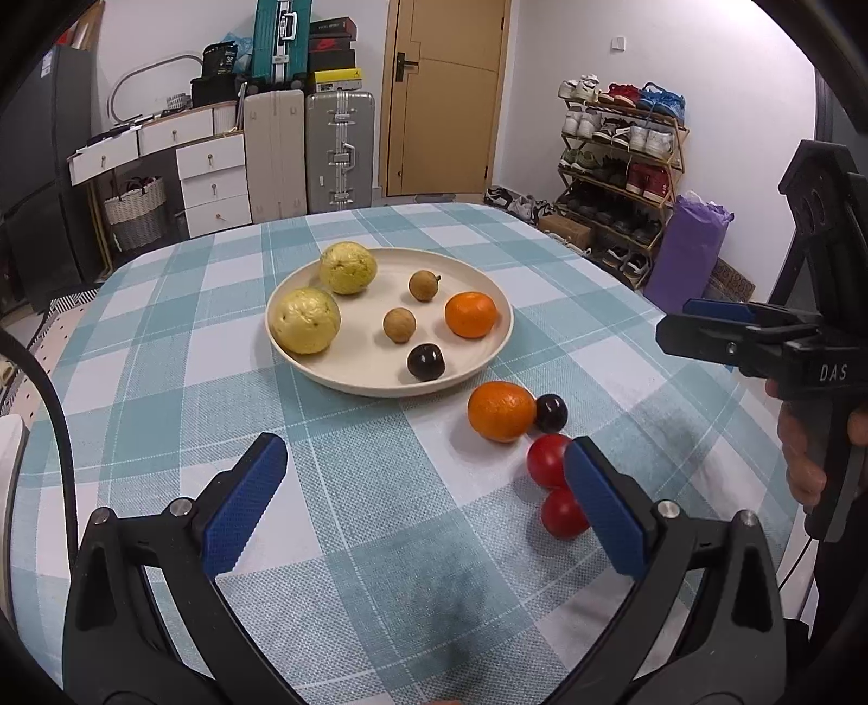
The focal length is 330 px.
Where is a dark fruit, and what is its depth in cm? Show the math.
Pixel: (426, 365)
Opposite edges: (407, 368), (443, 357)
Size in the image = sqrt((443 - 407)^2 + (368 - 357)^2) = 38 px
Actual size ≈ 2.8 cm
Distance from the camera = focal length * actual size / size in the image = 330 * 2.8 / 38 = 24.3 cm
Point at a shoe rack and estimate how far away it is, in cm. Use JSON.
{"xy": [673, 167], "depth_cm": 128.8}
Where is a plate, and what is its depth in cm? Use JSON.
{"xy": [363, 363], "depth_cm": 27.6}
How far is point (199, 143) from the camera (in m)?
1.15
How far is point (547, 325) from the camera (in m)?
0.34
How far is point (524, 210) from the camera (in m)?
2.44
